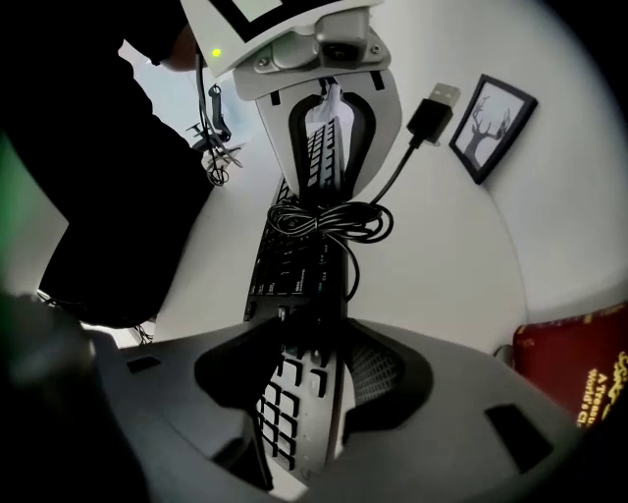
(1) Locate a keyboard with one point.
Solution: [294, 276]
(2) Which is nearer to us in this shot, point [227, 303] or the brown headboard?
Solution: no brown headboard in view
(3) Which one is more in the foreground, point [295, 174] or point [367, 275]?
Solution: point [295, 174]
